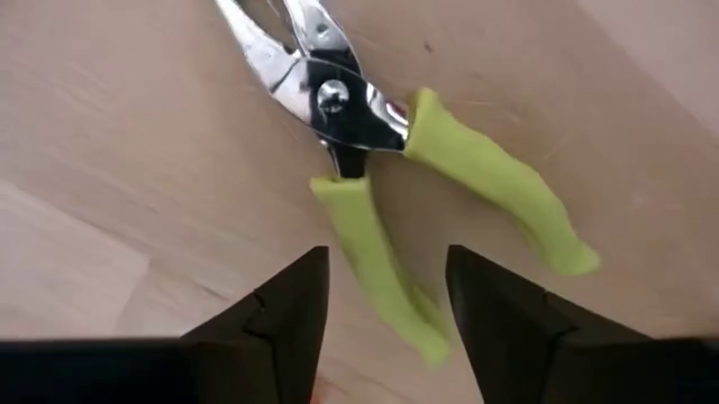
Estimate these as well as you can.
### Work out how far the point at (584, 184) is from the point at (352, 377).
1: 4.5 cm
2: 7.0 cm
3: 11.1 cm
3

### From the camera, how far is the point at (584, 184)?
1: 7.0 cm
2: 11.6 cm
2

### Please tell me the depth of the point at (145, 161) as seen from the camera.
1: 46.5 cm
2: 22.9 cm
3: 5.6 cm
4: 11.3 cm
4

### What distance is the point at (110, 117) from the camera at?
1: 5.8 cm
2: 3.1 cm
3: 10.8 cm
3

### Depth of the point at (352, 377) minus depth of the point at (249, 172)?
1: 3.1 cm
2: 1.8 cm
1

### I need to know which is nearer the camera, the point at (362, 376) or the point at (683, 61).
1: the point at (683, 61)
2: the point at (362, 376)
1

